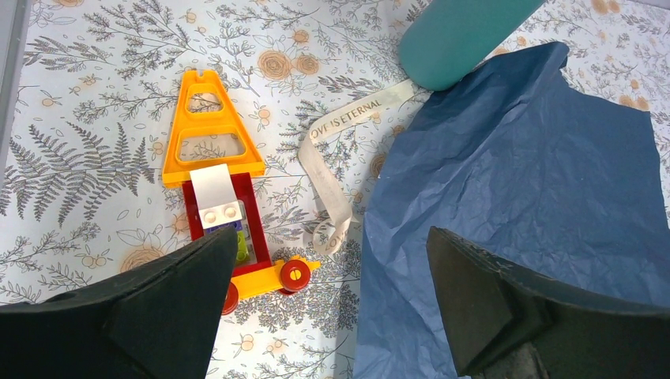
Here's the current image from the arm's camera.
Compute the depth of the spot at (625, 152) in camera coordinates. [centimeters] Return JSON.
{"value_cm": 55.4}

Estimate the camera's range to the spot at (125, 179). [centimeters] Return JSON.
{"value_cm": 33.1}

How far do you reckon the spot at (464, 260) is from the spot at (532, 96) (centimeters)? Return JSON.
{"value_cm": 35.2}

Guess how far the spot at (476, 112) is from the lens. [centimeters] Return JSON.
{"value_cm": 39.3}

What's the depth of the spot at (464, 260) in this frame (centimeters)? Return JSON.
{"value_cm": 10.6}

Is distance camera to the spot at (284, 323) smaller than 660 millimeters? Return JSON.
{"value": true}

